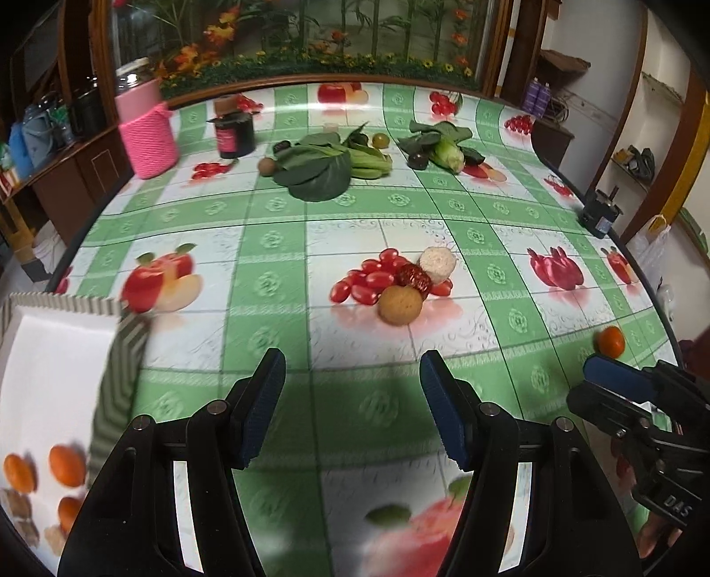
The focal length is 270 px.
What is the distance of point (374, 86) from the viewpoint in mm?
393

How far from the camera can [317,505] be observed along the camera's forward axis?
4.40 inches

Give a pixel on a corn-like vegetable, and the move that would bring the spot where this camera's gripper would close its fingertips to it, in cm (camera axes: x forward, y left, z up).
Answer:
[448,153], offset (18.5, -12.9, 21.6)

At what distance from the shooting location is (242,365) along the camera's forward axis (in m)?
0.160

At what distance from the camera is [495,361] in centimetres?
17.2

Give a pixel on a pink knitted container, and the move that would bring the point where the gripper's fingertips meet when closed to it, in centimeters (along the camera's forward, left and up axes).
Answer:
[149, 133], offset (12.2, 27.9, 25.0)

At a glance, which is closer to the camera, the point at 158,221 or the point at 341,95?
the point at 158,221

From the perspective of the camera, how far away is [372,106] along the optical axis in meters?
0.417

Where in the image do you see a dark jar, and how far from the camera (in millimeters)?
(235, 133), 302 millimeters

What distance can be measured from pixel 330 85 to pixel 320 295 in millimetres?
413

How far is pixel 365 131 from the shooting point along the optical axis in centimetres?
40.4

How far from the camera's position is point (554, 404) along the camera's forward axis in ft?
0.491

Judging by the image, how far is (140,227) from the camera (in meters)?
0.237

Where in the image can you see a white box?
(53, 355)

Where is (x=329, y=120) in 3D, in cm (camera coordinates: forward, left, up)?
(41.1, 3.9, 29.6)

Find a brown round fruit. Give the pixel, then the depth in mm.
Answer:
(400, 305), 168 mm

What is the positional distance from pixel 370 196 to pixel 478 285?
0.467ft

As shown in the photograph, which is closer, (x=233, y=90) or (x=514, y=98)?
(x=233, y=90)

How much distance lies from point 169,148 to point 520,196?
0.518m

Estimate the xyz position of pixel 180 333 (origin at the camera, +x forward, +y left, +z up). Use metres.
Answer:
(0.168, 0.124, -0.031)

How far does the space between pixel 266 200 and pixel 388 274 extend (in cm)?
15.1

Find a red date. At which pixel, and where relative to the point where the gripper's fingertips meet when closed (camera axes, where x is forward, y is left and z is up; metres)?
(413, 275), offset (0.065, -0.045, 0.045)

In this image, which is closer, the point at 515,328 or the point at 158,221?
the point at 515,328
